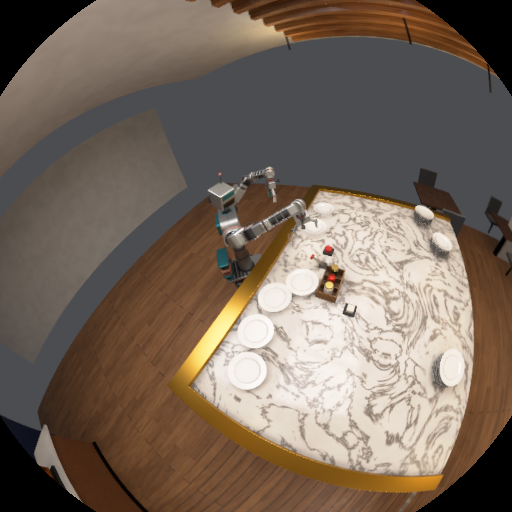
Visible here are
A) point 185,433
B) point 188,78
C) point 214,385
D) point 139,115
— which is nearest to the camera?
point 214,385

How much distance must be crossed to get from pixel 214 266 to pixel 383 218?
2666 millimetres

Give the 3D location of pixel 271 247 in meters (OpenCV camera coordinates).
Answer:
(0.145, -0.079, 1.693)

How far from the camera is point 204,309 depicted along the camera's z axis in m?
2.52

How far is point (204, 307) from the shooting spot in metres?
2.55

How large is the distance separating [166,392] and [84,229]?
5244 millimetres

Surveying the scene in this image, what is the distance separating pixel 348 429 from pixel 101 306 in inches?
189.58

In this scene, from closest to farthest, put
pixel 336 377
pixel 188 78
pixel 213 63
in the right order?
pixel 336 377 → pixel 213 63 → pixel 188 78

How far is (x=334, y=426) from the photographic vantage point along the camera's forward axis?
2.073 feet

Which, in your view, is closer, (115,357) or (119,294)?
(115,357)

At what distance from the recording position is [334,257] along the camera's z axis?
1.49 metres

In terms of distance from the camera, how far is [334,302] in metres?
1.19

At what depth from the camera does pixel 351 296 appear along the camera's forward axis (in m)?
1.20

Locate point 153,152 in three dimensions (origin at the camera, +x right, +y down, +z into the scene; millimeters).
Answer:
(-3638, -3674, 5009)

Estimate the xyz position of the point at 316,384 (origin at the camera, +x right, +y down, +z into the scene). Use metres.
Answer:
(0.360, 0.764, 0.852)

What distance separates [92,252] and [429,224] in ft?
25.24

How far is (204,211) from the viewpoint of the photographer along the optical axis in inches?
184.56

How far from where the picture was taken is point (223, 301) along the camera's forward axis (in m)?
2.56

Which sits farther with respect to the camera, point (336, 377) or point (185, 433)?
point (185, 433)

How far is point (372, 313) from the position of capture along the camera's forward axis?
3.467 feet

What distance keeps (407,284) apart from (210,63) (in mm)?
4593

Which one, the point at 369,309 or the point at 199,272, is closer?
the point at 369,309

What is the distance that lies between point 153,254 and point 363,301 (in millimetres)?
4255
